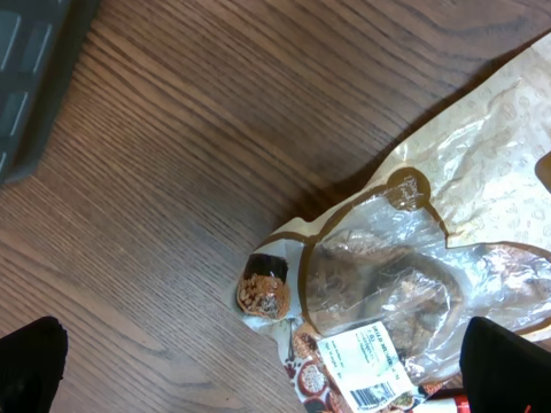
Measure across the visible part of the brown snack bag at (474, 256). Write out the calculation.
Real size ≈ 13.2 cm
Endpoints: (396, 148), (535, 339)
Size in the image = sqrt((535 - 396)^2 + (339 - 148)^2) = 236 px
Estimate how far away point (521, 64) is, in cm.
17.3
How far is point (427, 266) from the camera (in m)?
0.195
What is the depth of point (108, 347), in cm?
27.5
